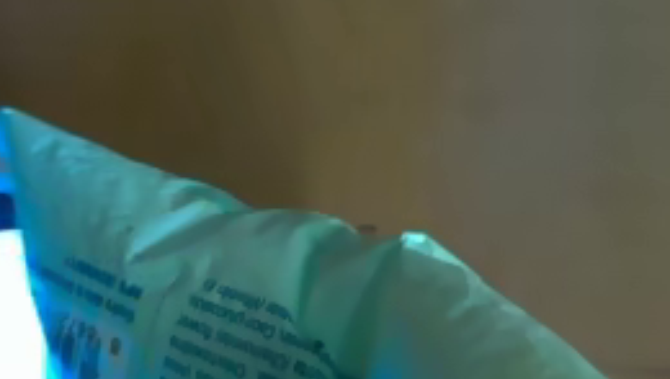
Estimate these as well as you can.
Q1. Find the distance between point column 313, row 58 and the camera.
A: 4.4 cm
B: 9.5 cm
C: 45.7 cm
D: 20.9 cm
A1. D

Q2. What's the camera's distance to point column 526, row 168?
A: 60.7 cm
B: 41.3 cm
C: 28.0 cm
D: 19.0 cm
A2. D

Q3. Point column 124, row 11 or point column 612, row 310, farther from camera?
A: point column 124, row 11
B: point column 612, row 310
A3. A

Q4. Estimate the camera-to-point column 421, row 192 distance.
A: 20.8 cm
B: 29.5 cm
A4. A

